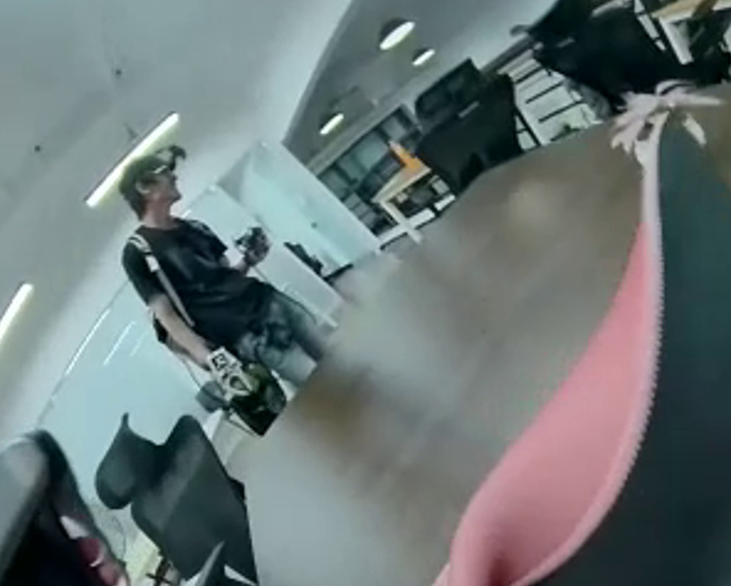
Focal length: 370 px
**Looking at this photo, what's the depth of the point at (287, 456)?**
Looks like 52.5 cm.

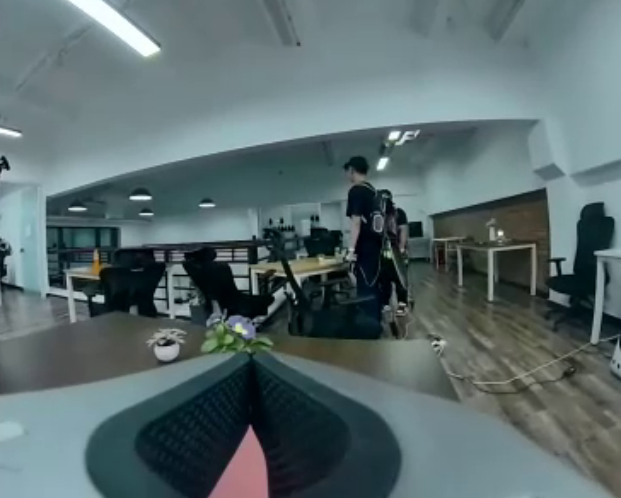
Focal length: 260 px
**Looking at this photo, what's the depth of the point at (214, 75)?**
Looks like 268.8 cm.

